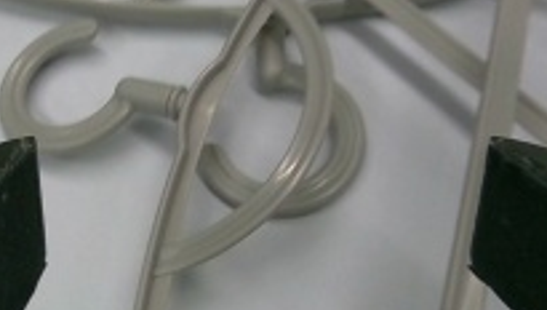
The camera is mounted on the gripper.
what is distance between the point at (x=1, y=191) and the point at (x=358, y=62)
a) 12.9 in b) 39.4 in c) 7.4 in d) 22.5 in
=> c
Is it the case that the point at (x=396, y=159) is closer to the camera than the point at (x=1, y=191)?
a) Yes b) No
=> b
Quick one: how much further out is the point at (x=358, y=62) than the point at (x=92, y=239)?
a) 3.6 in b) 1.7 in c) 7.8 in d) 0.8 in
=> b
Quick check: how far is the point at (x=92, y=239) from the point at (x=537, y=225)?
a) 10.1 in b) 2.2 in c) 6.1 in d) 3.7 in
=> c
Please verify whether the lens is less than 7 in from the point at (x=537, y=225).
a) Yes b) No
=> a
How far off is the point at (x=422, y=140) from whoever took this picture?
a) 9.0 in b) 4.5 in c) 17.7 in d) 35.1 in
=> a
